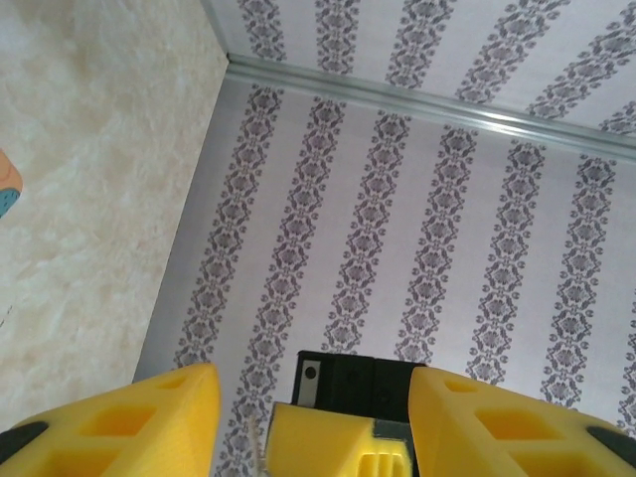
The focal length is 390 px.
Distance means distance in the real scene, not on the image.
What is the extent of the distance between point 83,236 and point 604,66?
2.515 ft

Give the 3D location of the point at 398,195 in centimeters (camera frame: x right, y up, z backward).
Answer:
(17.2, 9.1, -76.9)

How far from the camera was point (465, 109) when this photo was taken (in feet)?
2.491

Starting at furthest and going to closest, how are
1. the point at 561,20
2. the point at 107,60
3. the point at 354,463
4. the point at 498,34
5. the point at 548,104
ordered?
the point at 548,104 > the point at 498,34 > the point at 561,20 > the point at 107,60 > the point at 354,463

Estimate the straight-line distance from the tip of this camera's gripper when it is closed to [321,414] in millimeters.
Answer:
41

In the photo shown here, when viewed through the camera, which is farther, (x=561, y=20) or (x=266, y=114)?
(x=266, y=114)

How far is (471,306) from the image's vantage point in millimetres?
732

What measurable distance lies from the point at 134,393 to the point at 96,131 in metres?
0.445

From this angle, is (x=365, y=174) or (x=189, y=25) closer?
(x=189, y=25)

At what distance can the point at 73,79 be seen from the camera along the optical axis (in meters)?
0.384

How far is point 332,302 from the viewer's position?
0.746 m

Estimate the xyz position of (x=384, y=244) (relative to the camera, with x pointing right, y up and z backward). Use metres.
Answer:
(0.140, -0.006, -0.757)

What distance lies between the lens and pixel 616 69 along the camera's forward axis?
0.582 m

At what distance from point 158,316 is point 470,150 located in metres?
0.693

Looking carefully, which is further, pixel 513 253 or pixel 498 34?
pixel 513 253

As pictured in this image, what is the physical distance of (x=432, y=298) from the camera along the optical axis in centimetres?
73.9

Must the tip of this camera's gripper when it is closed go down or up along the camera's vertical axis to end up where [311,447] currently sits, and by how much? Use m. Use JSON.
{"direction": "down", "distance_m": 0.028}

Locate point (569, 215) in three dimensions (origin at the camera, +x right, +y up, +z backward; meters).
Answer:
(0.496, 0.051, -0.742)

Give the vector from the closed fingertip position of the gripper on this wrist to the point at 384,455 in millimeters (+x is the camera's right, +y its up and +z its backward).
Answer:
(24, -39, -39)

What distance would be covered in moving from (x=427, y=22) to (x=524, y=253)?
0.449m

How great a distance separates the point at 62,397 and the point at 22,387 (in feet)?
0.270

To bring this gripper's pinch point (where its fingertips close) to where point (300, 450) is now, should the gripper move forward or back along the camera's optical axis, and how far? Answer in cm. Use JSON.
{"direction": "forward", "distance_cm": 2.2}

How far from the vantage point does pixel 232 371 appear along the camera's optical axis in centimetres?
73.6

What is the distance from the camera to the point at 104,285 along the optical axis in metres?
0.523

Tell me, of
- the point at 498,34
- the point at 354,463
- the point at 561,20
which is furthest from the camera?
the point at 498,34

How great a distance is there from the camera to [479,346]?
72.2 centimetres

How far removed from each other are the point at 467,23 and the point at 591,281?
0.518 m
